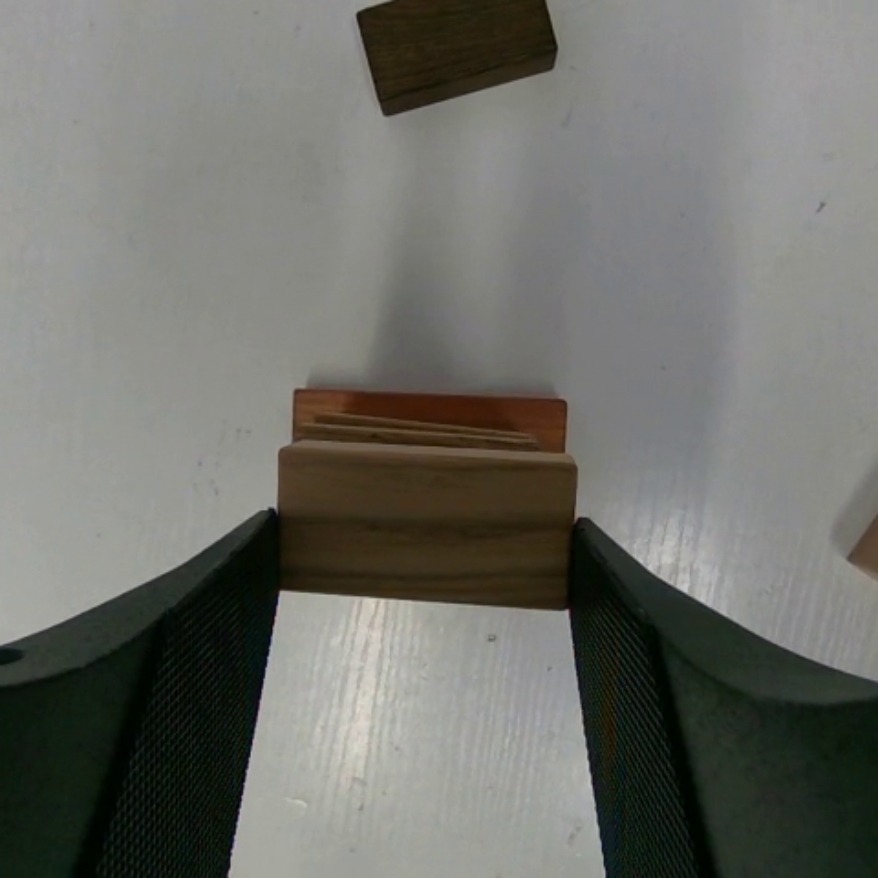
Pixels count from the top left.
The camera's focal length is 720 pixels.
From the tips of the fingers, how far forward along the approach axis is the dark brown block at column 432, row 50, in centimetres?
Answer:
16.0cm
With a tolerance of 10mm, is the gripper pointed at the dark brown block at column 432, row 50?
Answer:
Nope
